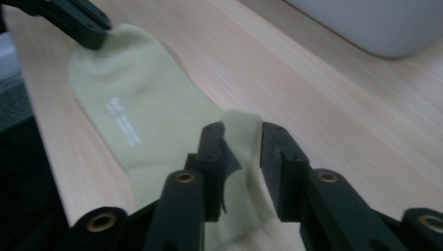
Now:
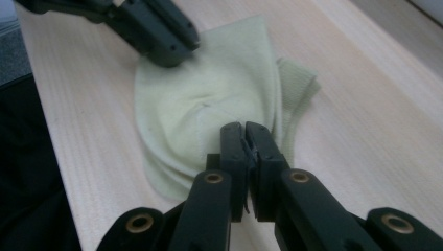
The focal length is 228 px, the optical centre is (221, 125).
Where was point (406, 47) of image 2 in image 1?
[316, 52]
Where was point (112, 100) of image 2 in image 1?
[94, 118]
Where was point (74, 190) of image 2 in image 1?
[65, 187]
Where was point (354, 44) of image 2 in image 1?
[277, 55]
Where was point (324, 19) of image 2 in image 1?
[254, 39]
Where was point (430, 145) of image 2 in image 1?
[335, 120]
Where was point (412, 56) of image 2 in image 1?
[320, 59]
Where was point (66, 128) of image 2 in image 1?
[58, 142]
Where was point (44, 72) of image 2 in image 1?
[41, 103]
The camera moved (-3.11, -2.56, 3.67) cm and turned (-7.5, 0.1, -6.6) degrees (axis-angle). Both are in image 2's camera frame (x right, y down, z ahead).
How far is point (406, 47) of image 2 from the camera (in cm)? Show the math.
In image 1: (316, 52)
Lens distortion: small
Without the rotation = (316, 52) rotated by (7.5, -0.1, 6.6) degrees = (330, 30)
Disparity in x = 330 - 406 = -76 px
Pixels from centre = 330 - 221 = 109 px
Depth = (focal length × move right - pixels from centre × move ahead) / disparity = (228 × (-3.11) - 109 × 3.67) / (-76) = (-709.08 - 400.03) / (-76) = -1109.11 / (-76) = 14.6 cm
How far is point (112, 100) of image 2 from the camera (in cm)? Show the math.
In image 1: (94, 118)
Lens distortion: small
Without the rotation = (94, 118) rotated by (7.5, -0.1, 6.6) degrees = (95, 73)
Disparity in y = 73 - 100 = -27 px
Pixels from centre = 73 - 125 = -52 px
Depth = (focal length × move down - pixels from centre × move ahead) / disparity = (228 × (-2.56) - (-52) × 3.67) / (-27) = (-583.68 - (-190.84)) / (-27) = -392.84 / (-27) = 14.5 cm
